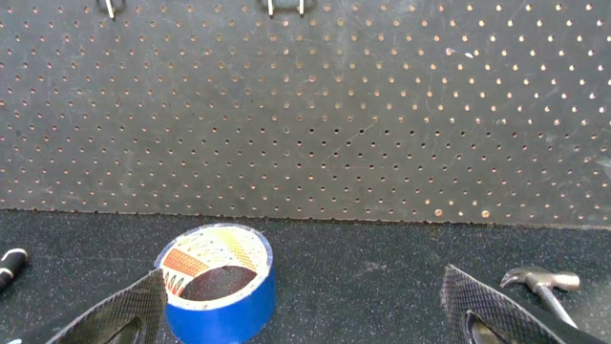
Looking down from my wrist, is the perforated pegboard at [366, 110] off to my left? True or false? false
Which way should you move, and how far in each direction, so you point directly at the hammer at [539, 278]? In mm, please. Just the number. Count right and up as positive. (199, -129)
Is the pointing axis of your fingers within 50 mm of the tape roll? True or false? false
